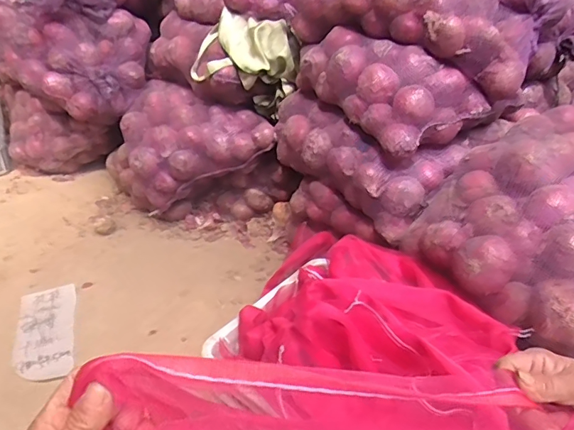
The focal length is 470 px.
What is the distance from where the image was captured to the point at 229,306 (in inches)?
50.36

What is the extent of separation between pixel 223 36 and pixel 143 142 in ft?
1.248

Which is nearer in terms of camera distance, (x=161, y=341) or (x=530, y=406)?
(x=530, y=406)

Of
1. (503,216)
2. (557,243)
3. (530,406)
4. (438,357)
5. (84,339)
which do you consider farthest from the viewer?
(84,339)

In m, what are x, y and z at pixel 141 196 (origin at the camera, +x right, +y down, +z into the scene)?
(-0.460, -0.058, 1.514)

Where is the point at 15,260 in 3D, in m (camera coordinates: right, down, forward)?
(-0.788, 0.131, 1.407)

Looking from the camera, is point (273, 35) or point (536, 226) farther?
point (273, 35)

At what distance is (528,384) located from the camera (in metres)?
0.353

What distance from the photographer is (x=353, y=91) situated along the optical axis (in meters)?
1.035

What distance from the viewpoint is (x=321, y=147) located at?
1.139 m

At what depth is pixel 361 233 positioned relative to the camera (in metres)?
1.174

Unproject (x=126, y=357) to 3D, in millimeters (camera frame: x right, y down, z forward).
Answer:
(-112, 100, 335)

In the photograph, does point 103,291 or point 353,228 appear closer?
point 353,228

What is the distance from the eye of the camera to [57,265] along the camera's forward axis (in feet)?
4.549

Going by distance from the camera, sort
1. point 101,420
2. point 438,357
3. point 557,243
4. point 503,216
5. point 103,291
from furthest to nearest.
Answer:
point 103,291 > point 503,216 > point 557,243 > point 438,357 > point 101,420

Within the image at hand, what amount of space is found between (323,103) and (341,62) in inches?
5.41

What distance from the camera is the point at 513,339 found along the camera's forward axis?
715 millimetres

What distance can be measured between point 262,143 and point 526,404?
1.091 m

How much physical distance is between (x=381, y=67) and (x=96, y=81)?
863mm

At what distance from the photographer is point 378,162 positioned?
105.1cm

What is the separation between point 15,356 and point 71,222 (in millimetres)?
532

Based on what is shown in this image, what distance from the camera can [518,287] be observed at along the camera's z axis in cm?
79.2

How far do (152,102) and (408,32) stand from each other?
31.42 inches
